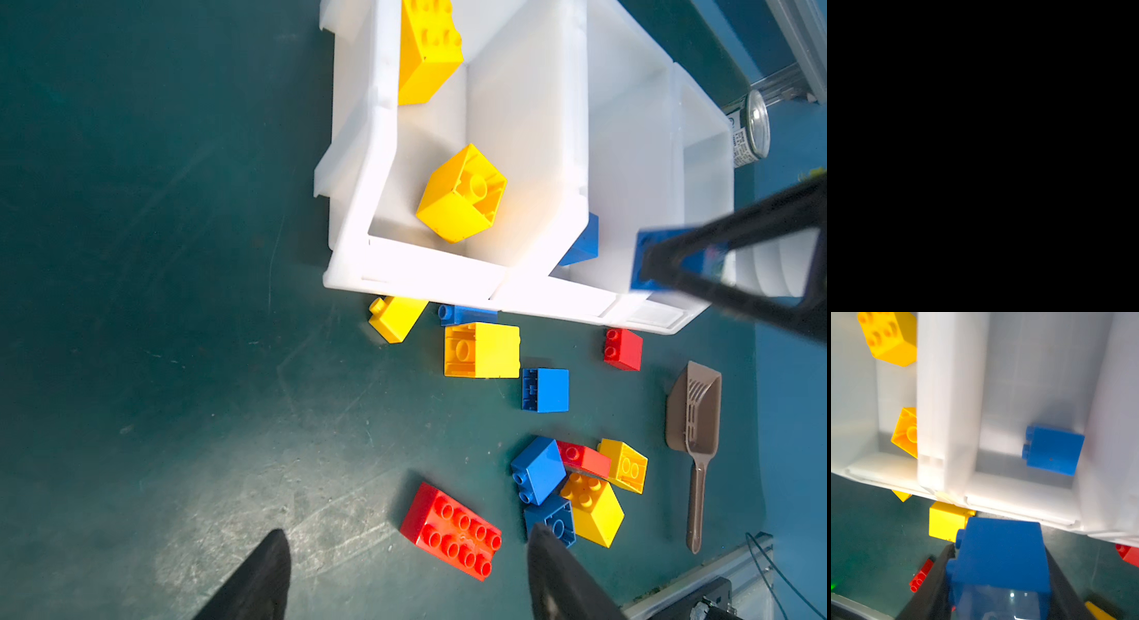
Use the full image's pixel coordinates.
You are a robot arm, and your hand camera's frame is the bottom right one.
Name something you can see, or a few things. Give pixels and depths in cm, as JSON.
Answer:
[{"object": "blue lego", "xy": [999, 565], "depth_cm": 7.7}]

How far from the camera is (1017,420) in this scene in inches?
6.53

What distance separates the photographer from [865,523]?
0.830ft

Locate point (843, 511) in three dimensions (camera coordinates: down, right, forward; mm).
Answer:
(60, -200, 256)

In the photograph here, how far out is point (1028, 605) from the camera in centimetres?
7.2

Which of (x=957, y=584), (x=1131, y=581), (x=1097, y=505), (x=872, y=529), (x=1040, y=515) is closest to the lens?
(x=957, y=584)

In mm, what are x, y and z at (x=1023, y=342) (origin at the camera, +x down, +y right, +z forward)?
(-101, 34, 145)

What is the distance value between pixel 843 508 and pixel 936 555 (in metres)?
0.15

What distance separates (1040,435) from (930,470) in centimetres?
8.6

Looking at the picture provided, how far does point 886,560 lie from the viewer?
264 mm

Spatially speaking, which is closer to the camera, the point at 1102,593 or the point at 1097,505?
the point at 1097,505

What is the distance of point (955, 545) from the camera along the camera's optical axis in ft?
0.32

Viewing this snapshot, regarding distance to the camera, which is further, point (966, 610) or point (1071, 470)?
point (1071, 470)

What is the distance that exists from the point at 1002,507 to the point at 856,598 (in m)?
0.32

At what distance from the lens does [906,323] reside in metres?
0.14

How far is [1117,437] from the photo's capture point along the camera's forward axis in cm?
11.4

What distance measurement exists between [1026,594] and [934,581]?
36 mm

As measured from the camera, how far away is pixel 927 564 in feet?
0.78
